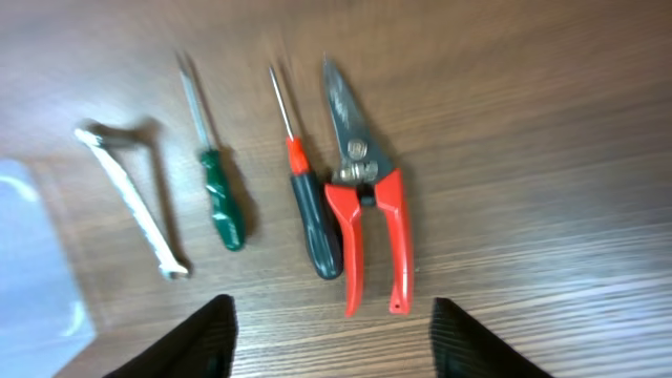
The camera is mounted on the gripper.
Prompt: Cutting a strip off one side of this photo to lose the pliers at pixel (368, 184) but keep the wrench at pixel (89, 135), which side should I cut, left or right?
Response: Right

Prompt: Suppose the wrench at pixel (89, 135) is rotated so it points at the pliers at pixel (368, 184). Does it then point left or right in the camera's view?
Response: Right

